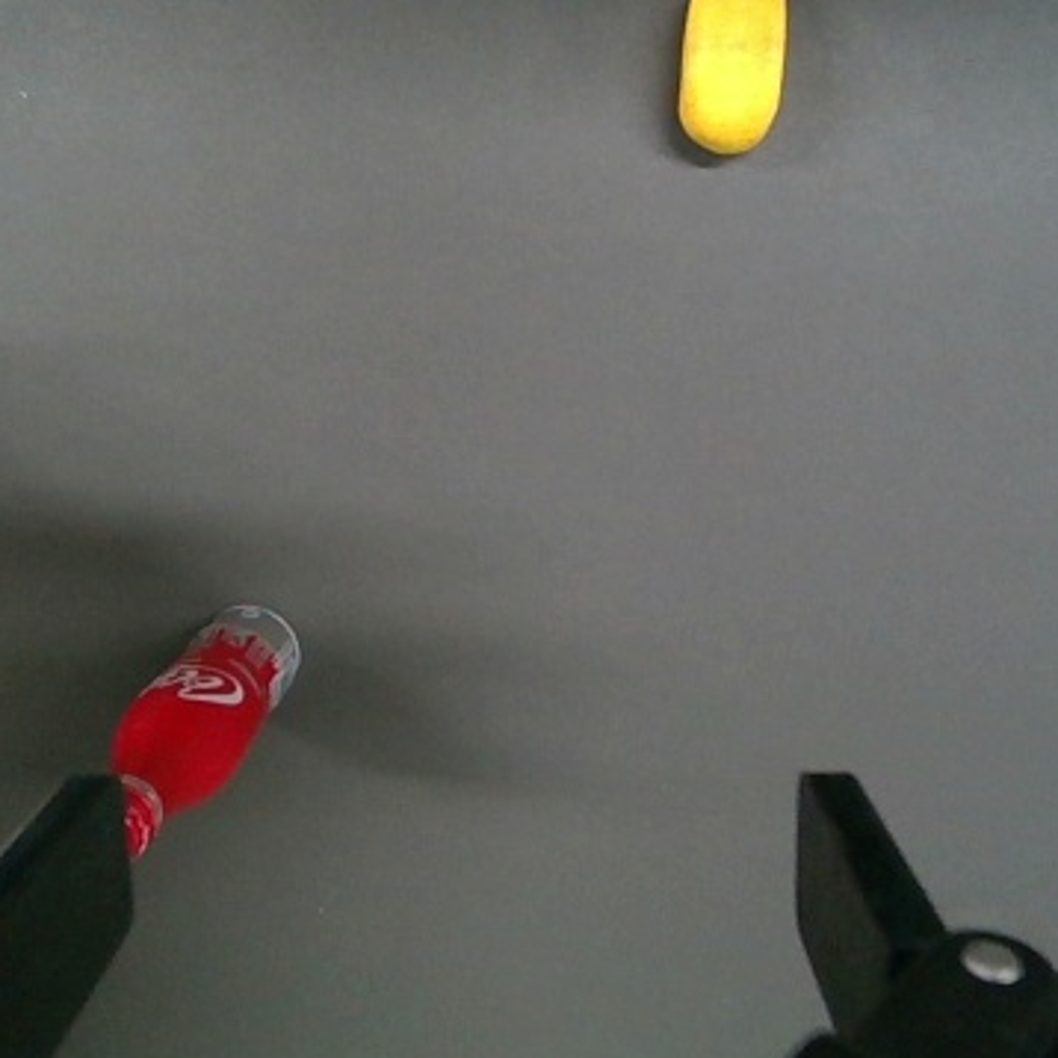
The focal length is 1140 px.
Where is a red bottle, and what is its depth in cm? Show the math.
Position in the image: (190, 728)
Opposite edges: (151, 684), (238, 767)
Apparent size = sqrt((238 - 151)^2 + (767 - 684)^2) = 120 px
True size ≈ 5.2 cm
Depth = focal length * true size / apparent size = 1140 * 5.2 / 120 = 49.4 cm
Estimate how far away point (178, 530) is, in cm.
58.7
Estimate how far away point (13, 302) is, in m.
0.572
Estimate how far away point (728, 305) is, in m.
0.563
